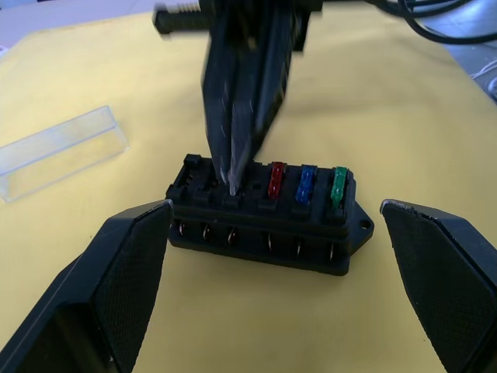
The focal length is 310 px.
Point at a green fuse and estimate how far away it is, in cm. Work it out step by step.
Location: (338, 187)
Endpoints: (334, 207), (341, 167)
Apparent span = √((341 - 334)² + (207 - 167)²) = 41 px
Actual span ≈ 1.9 cm
Depth = focal length · actual span / apparent span = 310 · 1.9 / 41 = 14.4 cm
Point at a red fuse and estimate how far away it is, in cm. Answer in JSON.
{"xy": [276, 179], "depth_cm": 14.1}
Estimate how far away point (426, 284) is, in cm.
7.7
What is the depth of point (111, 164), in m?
0.217
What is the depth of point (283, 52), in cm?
12.4
